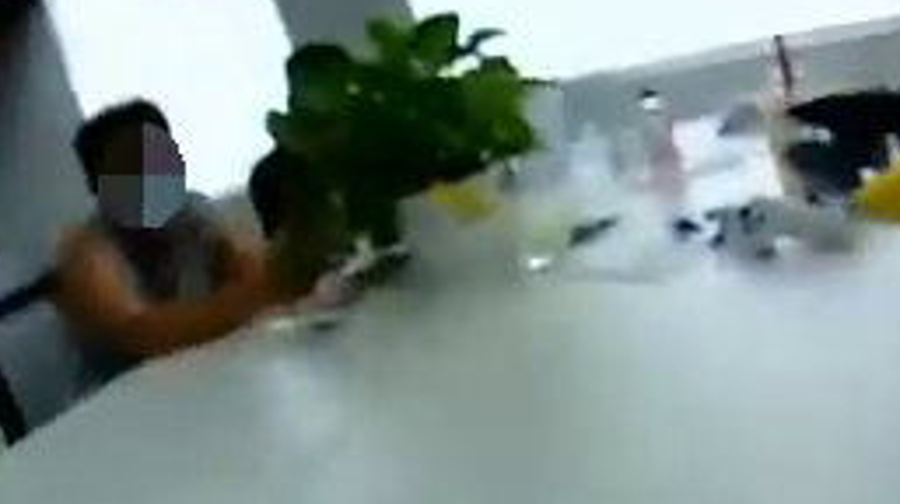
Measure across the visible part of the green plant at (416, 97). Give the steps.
Real size ~ 32.5 cm
Edges: (304, 172), (488, 50)
Size in the image = sqrt((488 - 304)**2 + (172 - 50)**2) = 221 px
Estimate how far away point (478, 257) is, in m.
0.93
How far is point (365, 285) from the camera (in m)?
1.15
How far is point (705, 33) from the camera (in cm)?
218.3
